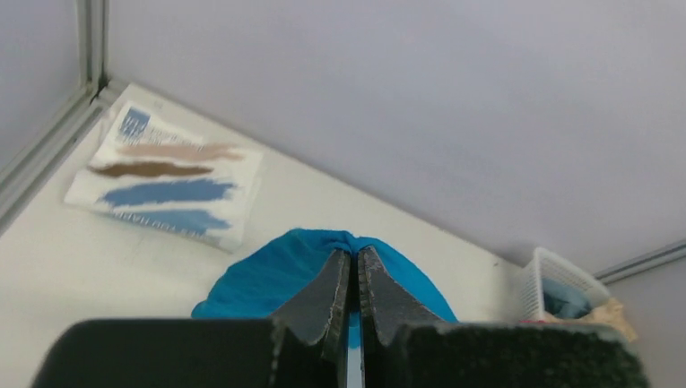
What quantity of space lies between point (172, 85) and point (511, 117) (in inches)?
23.57

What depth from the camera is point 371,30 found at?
22.85 inches

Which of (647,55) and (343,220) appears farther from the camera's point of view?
(343,220)

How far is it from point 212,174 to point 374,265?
1.965 feet

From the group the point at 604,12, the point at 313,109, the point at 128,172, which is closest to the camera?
the point at 604,12

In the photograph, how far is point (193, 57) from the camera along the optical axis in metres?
0.67

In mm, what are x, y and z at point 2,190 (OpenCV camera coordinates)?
(-470, -5, 553)

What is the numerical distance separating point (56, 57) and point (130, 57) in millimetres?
114

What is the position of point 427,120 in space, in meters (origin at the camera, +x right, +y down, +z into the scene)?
(0.144, -0.128, 0.686)

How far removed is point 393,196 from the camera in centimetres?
85.8

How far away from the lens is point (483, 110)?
0.65m

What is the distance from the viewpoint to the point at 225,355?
33 mm

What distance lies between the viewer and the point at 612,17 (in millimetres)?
510

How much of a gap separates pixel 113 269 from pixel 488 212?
0.71 meters

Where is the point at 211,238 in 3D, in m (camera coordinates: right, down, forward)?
(-0.204, 0.069, 0.605)

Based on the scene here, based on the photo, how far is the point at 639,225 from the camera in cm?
80.1

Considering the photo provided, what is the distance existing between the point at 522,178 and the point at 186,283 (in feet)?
2.06

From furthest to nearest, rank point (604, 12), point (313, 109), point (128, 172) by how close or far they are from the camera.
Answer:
point (313, 109) > point (128, 172) > point (604, 12)

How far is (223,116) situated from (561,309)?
0.81 m

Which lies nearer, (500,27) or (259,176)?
(500,27)

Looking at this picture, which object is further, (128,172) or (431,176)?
(431,176)

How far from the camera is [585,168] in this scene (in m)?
0.71

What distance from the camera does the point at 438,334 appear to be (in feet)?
0.11
